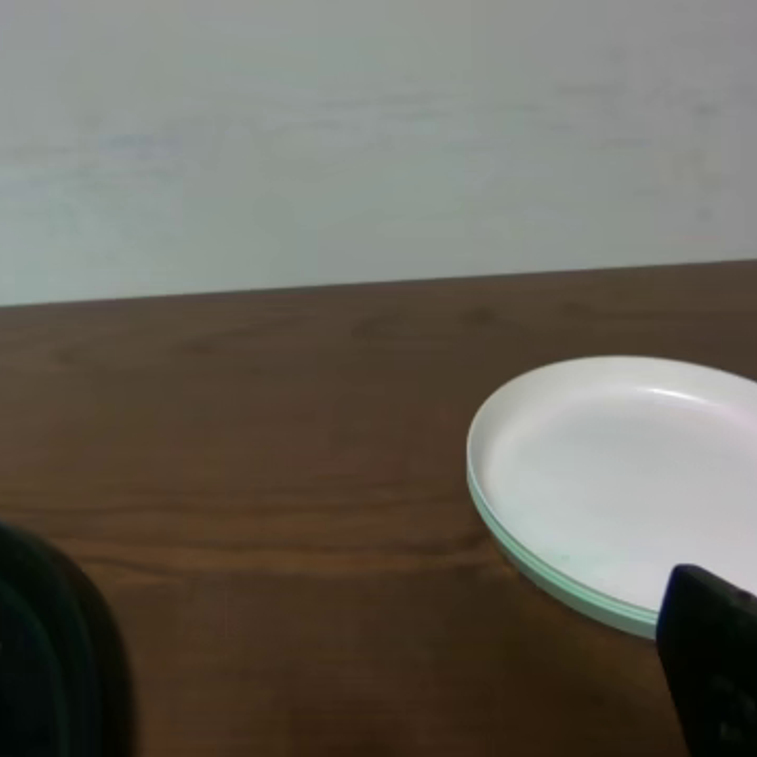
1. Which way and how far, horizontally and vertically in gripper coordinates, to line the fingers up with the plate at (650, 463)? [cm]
17.9 cm right and 12.1 cm down
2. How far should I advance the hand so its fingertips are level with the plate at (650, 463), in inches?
9.4 in
